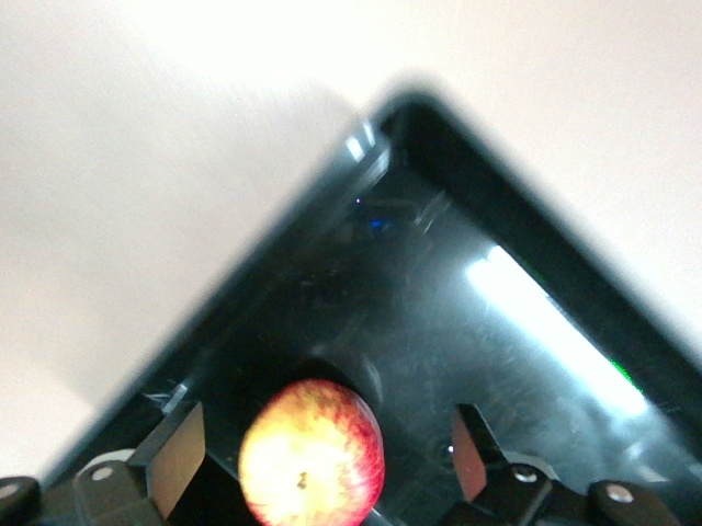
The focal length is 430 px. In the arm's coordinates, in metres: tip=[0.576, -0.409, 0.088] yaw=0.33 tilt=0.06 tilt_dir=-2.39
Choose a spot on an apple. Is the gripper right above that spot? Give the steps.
Apple: pixel (313, 452)
Spot straight below the gripper: (345, 353)
Gap right in the image ≈ -0.011 m
Gap up in the image ≈ -0.027 m
Image right, in the arm's axes = (cos(yaw), sin(yaw)) = (cos(0.33), sin(0.33)) = (0.946, 0.324)
Image up, in the arm's axes = (-sin(yaw), cos(yaw)) = (-0.324, 0.946)
Move = gap right × image right + gap up × image up = -0.011 × (0.946, 0.324) + (-0.027) × (-0.324, 0.946) = (-0.002, -0.029) m
New position = tip + move = (0.576, -0.409) + (-0.002, -0.029) = (0.574, -0.438) m
Length of the move = √((-0.002)² + (-0.029)²) = 0.029 m
Lined up (within 0.02 m)? 0.029 ≥ 0.02, so no
